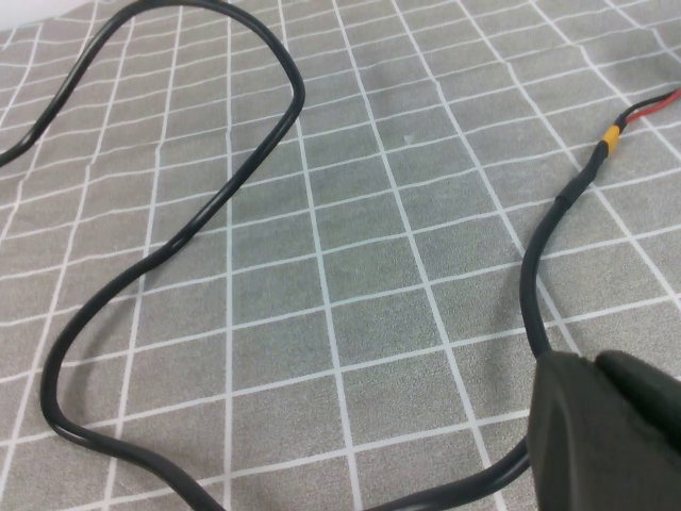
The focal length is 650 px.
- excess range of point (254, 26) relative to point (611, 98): 0.138 m
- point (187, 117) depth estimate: 0.453 m
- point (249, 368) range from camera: 0.286 m
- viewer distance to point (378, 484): 0.236 m
